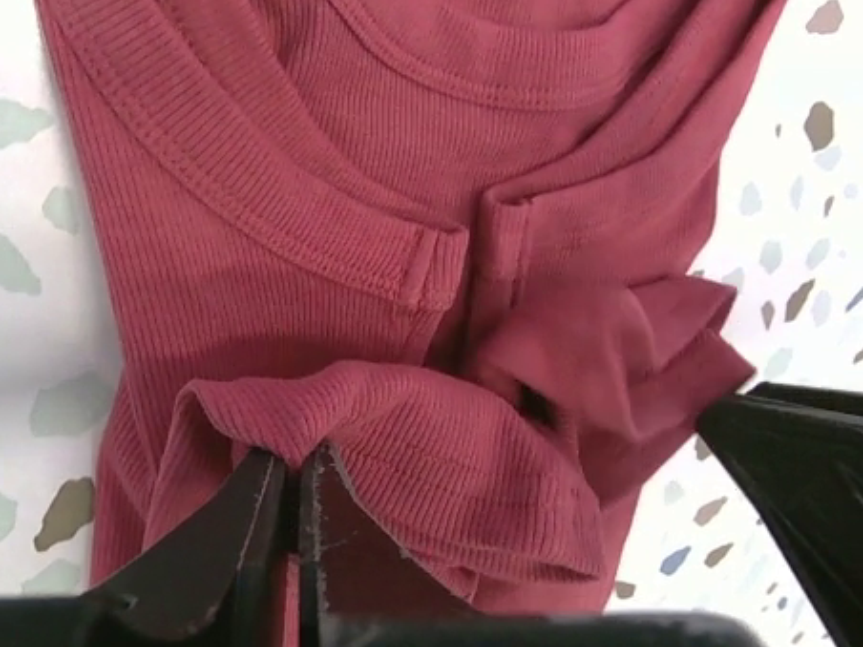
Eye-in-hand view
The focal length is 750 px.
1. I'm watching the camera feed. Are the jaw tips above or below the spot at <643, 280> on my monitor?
below
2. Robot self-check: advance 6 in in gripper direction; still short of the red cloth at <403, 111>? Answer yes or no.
no
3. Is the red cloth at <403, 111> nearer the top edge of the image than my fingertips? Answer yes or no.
yes
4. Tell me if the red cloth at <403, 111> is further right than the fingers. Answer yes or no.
yes
